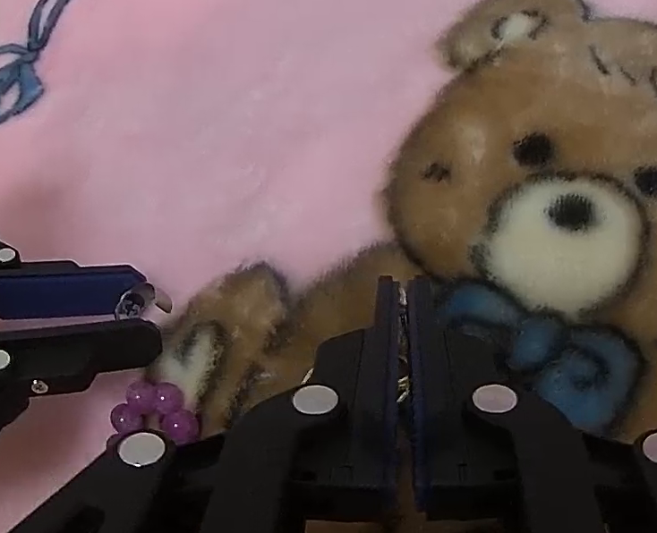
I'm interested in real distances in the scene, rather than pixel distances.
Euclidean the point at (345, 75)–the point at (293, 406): 5.6 inches
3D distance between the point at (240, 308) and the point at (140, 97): 5.1 inches
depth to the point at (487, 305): 5.3 inches
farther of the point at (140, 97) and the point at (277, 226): The point at (140, 97)
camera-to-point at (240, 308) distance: 6.4 inches
